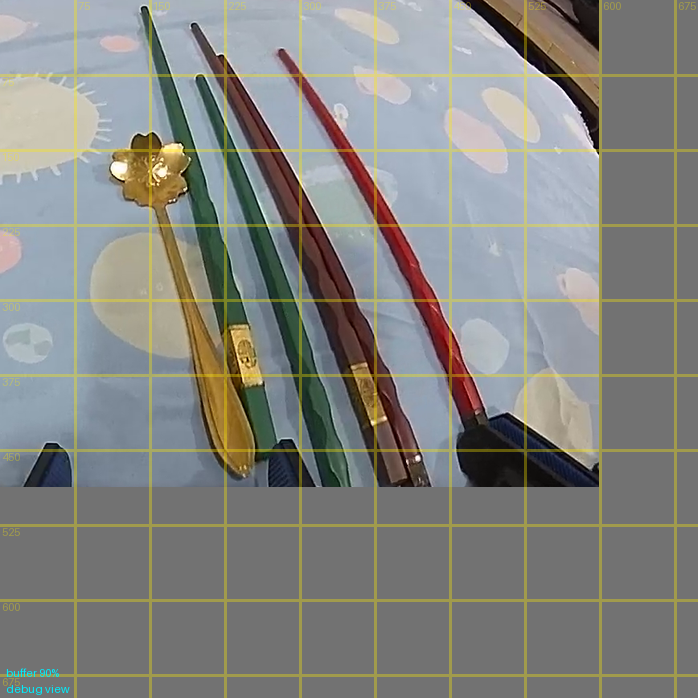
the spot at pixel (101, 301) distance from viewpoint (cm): 13.9
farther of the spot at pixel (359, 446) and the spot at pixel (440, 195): spot at pixel (440, 195)
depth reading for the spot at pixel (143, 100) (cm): 20.1
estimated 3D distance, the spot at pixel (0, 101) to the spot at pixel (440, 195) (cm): 20.2
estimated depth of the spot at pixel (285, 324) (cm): 15.7
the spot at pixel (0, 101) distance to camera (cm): 17.5
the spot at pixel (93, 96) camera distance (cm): 19.3
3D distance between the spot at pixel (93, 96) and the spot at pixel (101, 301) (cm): 10.1
